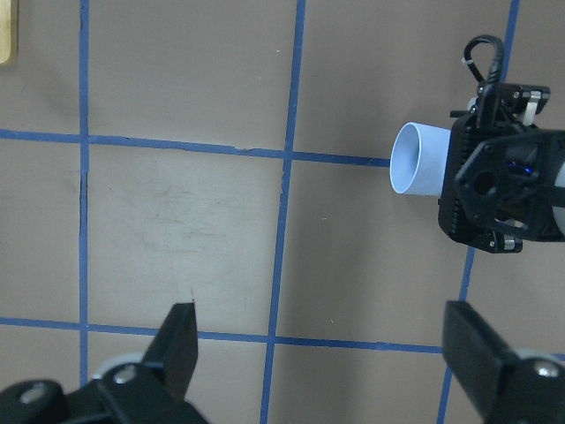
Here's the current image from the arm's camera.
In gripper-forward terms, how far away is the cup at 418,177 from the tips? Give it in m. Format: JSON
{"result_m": 0.278}
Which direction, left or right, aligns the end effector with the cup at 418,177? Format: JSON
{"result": "right"}
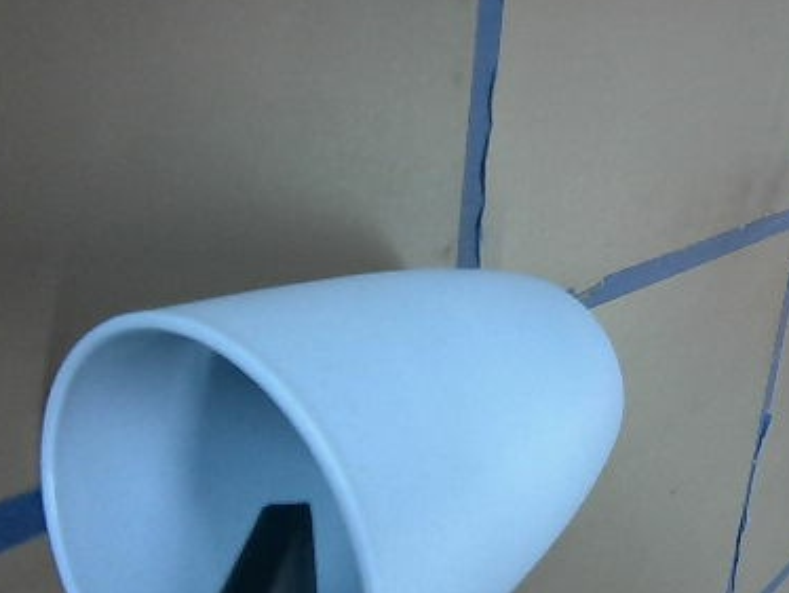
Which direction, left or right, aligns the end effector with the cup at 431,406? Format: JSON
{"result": "left"}
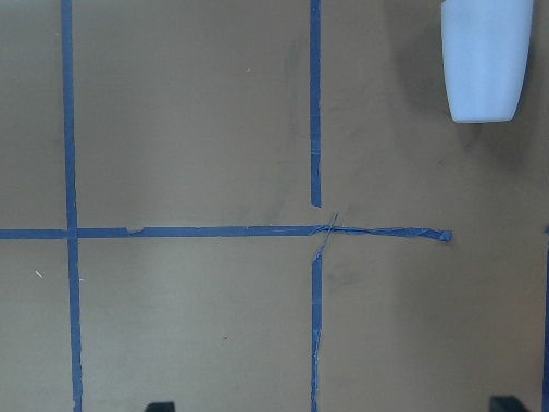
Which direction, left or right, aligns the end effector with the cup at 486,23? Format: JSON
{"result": "right"}
